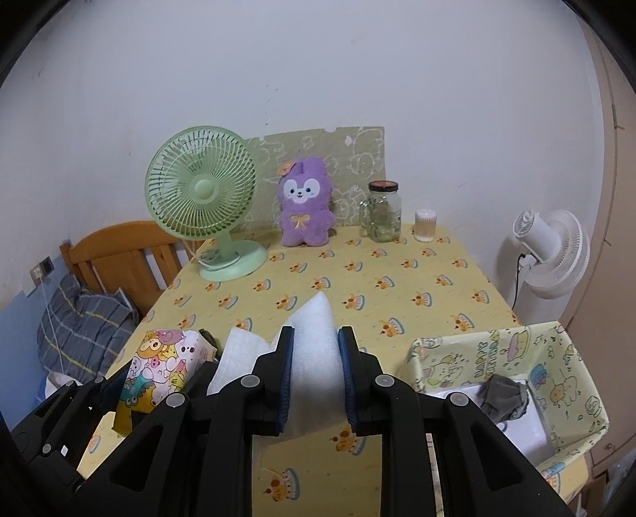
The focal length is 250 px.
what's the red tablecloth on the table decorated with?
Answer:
the tablecloth is actually yellow, and it has little rainbows and cartoon animals on it.
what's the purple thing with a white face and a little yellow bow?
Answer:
it's a plush toy.
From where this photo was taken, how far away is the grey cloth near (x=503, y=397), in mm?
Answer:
about 169 mm
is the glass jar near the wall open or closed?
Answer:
it's closed, with a dark lid on top.
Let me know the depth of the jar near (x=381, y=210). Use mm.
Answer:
about 543 mm
